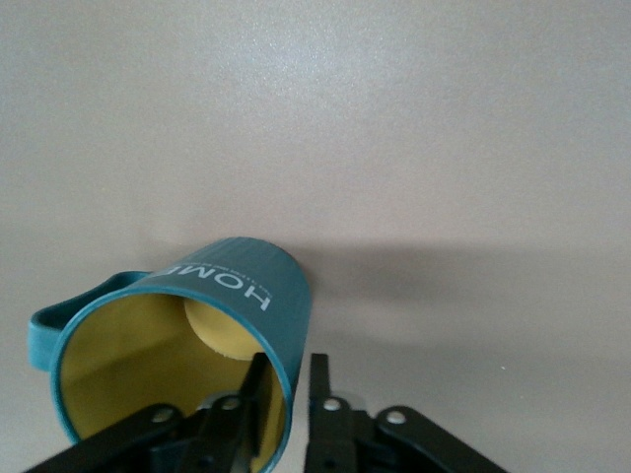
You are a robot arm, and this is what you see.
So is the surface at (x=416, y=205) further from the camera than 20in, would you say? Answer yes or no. No.
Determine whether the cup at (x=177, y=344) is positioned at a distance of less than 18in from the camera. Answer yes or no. Yes.
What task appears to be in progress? Apparently grasping a mug by its rim.
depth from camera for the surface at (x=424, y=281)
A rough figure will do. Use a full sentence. The distance from the camera to the surface at (x=424, y=281) comes out to 8in.
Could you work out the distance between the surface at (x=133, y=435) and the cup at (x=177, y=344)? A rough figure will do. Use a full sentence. The straight-line distance between the surface at (x=133, y=435) and the cup at (x=177, y=344) is 4in.
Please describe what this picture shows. A mug lies on its side on a plain pale surface, with the black fingers of a gripper at the bottom edge of the view.
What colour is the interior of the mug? Yellow.
